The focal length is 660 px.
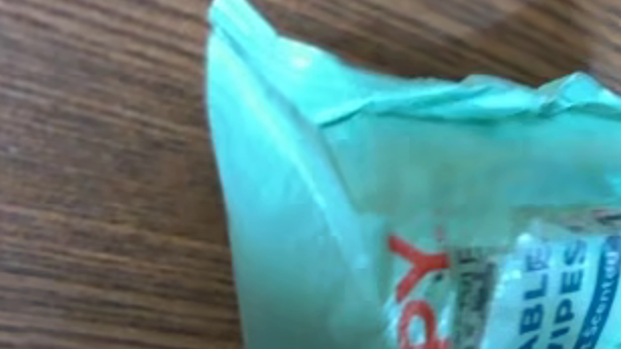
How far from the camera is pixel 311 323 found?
7.8 cm

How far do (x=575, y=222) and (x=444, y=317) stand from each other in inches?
0.83

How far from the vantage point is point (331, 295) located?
0.251 ft

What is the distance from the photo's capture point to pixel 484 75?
4.24 inches

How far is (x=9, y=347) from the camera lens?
0.307 feet

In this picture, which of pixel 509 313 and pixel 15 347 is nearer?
pixel 509 313

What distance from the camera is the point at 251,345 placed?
83 mm

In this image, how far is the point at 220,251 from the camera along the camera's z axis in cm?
10.0

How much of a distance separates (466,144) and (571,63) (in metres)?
0.039

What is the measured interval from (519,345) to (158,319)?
52mm

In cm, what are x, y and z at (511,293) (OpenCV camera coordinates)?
(2.3, 1.4, 7.2)

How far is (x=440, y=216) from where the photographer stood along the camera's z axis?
77 mm

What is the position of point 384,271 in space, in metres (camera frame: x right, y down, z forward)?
(0.008, 0.011, 0.073)

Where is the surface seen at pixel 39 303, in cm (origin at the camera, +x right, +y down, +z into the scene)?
(-3.5, 1.7, 9.4)

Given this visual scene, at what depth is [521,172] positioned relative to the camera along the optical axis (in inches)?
3.32

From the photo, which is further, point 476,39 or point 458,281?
point 476,39

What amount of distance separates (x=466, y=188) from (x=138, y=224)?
0.150 ft

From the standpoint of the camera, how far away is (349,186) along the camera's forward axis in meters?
0.080

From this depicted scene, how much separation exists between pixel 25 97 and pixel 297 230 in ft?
0.128

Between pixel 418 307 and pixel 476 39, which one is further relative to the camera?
pixel 476 39
